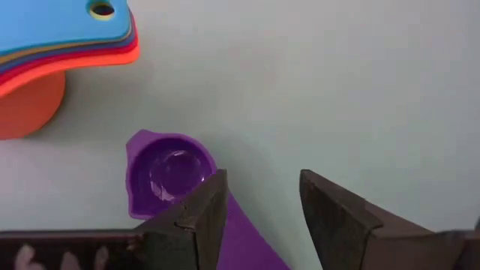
> Determine if the purple measuring cup seen at (170, 161) is positioned left of the end effector.
yep
> I'd like the distance from the camera to the purple measuring cup seen at (170, 161). Tell me briefly.
15.9 cm from the camera.
